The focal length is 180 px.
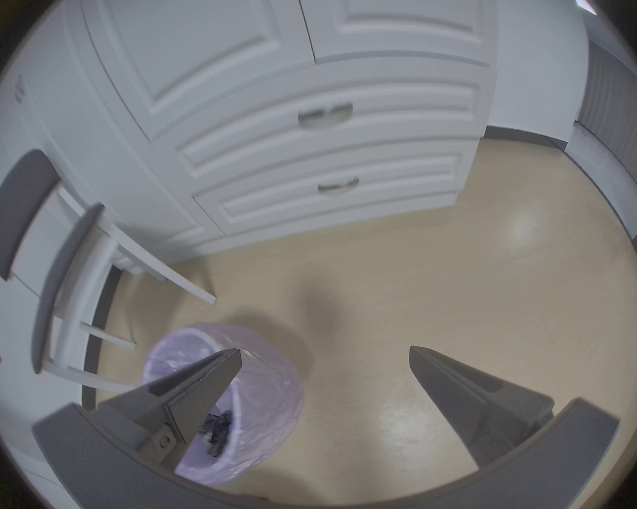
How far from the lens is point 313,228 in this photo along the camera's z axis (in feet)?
2.01

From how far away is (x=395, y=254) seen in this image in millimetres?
500

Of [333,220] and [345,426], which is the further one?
[333,220]

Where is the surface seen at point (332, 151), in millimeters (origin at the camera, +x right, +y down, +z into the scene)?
(31, -233, 384)

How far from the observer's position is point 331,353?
0.40 metres

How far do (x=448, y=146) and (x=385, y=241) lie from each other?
31.5 cm

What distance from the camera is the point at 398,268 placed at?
475 millimetres

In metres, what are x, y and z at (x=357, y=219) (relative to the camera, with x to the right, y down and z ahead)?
(0.129, -0.115, 0.589)

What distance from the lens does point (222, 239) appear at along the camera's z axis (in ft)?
2.02

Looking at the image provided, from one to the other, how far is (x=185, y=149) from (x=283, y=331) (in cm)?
51.1

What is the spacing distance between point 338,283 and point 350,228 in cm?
19.4

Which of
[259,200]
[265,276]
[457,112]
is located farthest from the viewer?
[265,276]

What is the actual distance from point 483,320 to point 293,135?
62.0cm

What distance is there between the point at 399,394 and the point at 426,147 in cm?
57.3

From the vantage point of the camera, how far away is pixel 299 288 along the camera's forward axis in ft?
1.69

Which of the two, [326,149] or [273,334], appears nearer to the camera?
[326,149]

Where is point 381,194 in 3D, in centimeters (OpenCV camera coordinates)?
(18.0, -17.3, 49.6)

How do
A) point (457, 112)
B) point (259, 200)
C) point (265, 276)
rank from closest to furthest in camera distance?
point (457, 112)
point (259, 200)
point (265, 276)

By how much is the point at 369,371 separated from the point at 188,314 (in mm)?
615

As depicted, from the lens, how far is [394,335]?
38.6 centimetres

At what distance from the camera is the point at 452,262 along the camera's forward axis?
17.42 inches

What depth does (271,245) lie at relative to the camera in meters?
0.63

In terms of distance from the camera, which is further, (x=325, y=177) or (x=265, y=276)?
(x=265, y=276)
